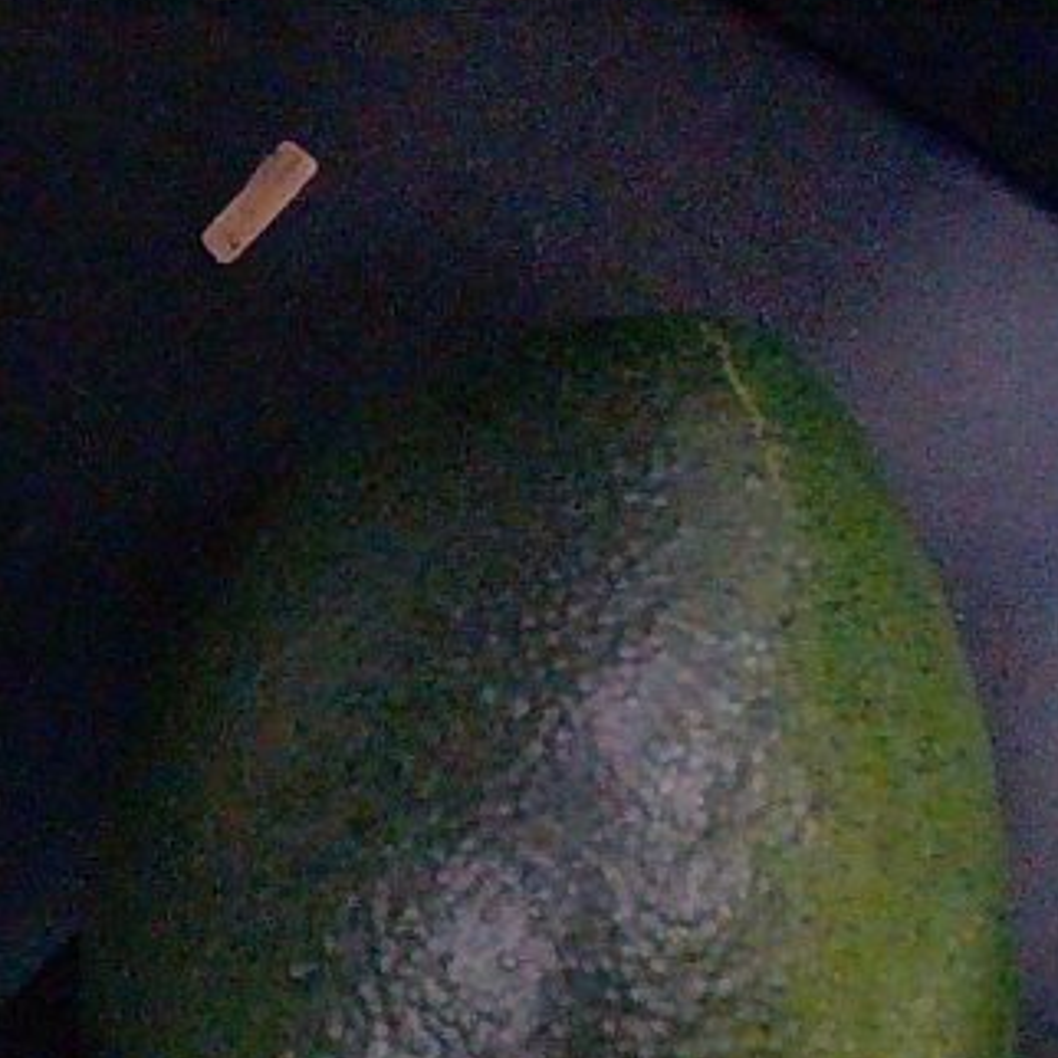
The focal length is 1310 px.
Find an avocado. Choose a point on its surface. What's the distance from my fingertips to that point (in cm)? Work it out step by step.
Where the fingertips would meet: pixel (466, 940), depth ≈ 10.0 cm
Avocado: pixel (556, 895), depth ≈ 6.3 cm
Forward = object depth - fingertip depth = 6.3 - 10.0 = -3.7 cm
Right of the fingertips ≈ 0.1 cm
Down from the fingertips ≈ -1.1 cm
Distance = √(forward² + right² + down²) = √((-3.7)² + 0.1² + (-1.1)²) = 3.9 cm
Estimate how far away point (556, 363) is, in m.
0.07
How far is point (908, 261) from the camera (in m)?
0.10
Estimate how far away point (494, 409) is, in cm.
7.1
